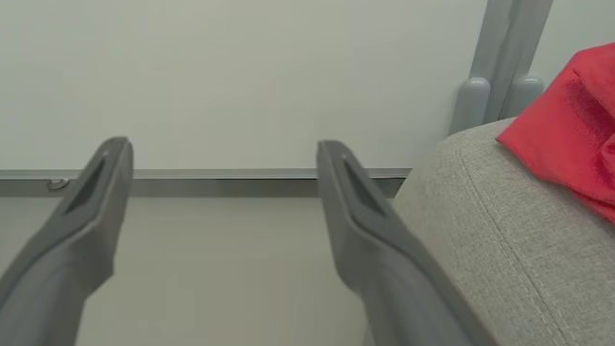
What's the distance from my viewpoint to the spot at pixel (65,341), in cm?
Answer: 7.1cm
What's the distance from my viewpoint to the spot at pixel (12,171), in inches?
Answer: 27.8in
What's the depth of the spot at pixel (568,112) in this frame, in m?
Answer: 0.345m
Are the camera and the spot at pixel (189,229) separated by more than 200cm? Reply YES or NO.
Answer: NO
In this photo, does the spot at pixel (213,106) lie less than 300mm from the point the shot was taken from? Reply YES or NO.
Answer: NO
